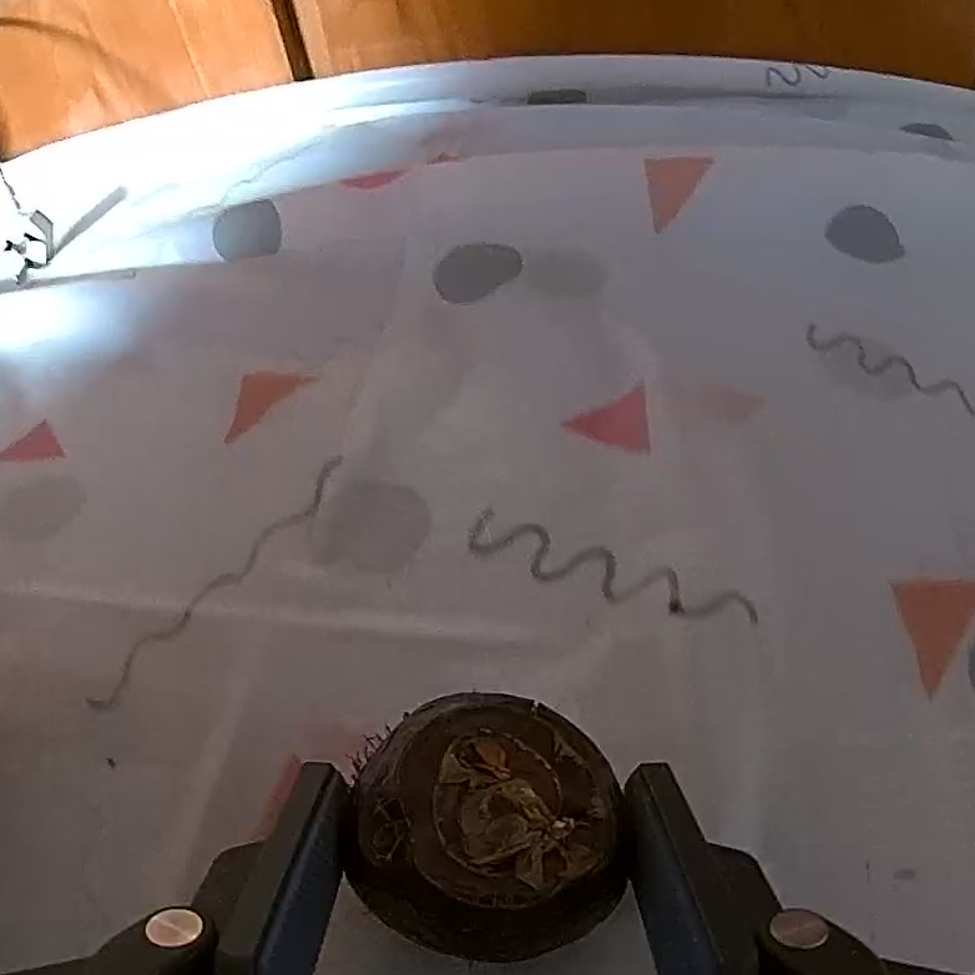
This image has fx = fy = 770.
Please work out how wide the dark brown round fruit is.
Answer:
4.0 centimetres
